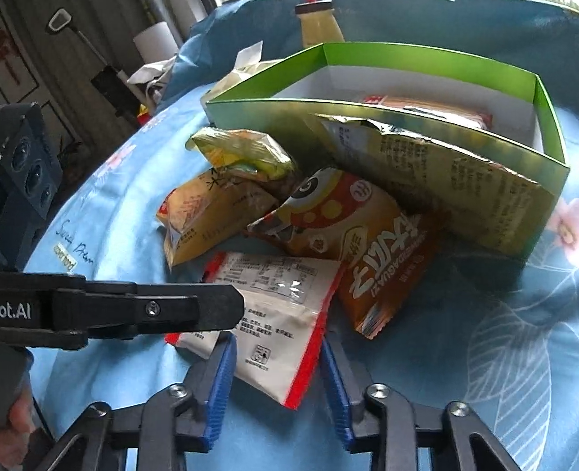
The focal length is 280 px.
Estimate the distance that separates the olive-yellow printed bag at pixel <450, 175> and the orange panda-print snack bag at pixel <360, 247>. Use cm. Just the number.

5

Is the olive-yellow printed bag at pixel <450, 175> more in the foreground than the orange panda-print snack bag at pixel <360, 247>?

Yes.

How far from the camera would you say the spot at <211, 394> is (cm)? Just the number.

7

